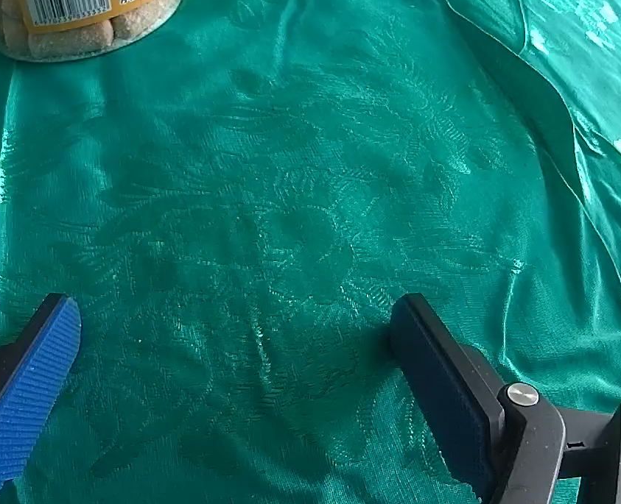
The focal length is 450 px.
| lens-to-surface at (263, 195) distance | 14.4 centimeters |
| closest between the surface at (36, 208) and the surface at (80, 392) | The surface at (80, 392) |
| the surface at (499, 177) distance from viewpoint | 15.9 centimeters |
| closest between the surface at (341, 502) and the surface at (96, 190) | The surface at (341, 502) |
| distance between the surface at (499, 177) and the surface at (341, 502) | 12.1 centimeters |
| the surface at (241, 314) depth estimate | 12.4 centimeters |
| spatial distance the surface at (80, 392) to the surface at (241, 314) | 4.9 centimeters |
